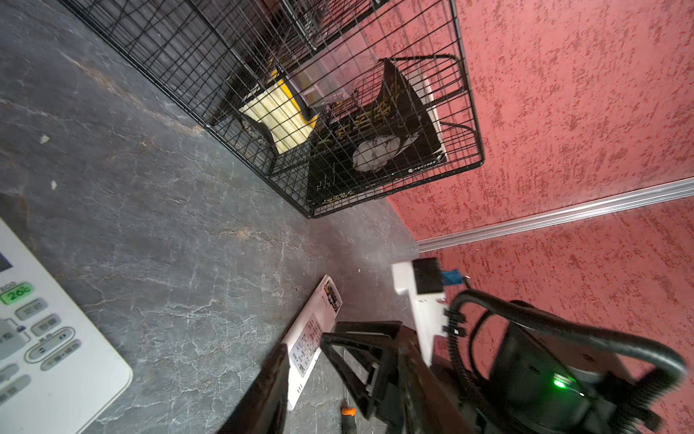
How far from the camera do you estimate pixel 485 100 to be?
0.52 m

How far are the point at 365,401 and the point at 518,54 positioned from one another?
1.877 feet

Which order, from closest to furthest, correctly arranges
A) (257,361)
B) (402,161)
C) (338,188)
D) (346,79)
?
(257,361) < (346,79) < (402,161) < (338,188)

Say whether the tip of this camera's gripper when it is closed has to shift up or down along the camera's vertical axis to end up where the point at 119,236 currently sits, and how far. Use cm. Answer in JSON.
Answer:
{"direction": "up", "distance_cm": 3.6}

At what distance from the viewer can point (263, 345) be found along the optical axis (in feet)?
0.86

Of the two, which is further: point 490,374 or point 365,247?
point 365,247

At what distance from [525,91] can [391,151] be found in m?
0.38

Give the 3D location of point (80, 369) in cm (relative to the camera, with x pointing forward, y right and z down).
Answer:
(14.0, -15.1, 8.3)

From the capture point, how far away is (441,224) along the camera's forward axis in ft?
2.92

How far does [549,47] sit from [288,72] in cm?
49.7

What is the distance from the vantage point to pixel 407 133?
12.88 inches

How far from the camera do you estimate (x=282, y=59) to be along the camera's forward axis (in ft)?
0.80

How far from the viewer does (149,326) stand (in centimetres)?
18.3

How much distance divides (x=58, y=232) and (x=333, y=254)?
319 millimetres

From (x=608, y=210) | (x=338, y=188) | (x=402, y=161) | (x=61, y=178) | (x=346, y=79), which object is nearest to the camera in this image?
(x=61, y=178)

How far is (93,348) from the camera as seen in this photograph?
5.74 inches

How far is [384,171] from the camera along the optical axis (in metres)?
0.33

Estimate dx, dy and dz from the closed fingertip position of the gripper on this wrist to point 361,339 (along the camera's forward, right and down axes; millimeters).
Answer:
(147, 18, 63)

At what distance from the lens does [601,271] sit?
2.231 ft

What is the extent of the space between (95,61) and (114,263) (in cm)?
15.2

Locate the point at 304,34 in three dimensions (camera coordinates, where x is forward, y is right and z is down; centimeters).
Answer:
(18.9, -3.1, -13.1)

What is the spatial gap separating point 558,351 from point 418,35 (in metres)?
0.47

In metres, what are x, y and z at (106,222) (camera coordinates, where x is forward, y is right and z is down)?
(0.177, -0.173, 0.005)

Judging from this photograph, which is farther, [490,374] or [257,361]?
[257,361]

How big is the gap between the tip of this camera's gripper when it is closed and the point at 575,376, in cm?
16.5

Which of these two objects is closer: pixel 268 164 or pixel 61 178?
pixel 61 178

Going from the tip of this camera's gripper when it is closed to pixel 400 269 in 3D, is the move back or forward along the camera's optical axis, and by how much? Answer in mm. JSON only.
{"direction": "forward", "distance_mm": 138}
